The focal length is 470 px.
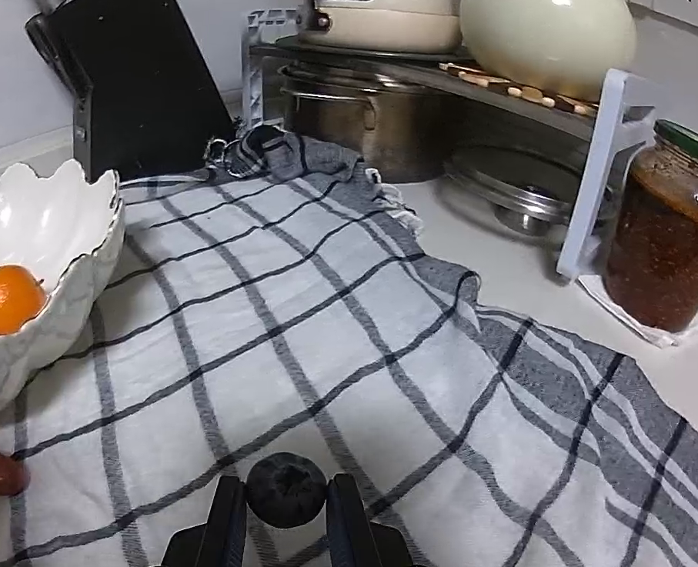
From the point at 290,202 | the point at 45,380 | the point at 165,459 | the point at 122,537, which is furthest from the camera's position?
the point at 290,202

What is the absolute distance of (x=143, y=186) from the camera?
396 millimetres

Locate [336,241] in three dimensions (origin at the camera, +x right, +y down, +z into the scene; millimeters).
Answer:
(-9, -31, 344)

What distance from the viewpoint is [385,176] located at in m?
0.473

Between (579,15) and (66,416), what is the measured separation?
0.436 m

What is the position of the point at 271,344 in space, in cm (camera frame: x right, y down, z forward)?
(-4.4, 3.4, 26.2)

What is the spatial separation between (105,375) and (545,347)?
9.78 inches

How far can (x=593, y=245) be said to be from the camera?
14.09 inches

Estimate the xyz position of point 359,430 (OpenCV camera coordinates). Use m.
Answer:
(0.006, 0.069, 0.217)

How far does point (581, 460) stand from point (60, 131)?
1.861 feet

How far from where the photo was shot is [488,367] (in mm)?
235

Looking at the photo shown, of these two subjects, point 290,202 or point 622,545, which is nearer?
point 622,545

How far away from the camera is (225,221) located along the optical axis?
0.386 metres

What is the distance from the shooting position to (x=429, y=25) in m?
0.406

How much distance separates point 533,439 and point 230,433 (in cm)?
14.9

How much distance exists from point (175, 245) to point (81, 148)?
17.9cm

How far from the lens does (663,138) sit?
27.3 centimetres

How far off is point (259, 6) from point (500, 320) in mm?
436

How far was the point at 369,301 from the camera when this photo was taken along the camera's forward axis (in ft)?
0.955

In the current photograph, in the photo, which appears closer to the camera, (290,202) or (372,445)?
(372,445)

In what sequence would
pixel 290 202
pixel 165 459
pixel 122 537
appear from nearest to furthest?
pixel 122 537, pixel 165 459, pixel 290 202

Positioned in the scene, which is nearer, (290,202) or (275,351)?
(275,351)

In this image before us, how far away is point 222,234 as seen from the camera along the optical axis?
1.204 feet
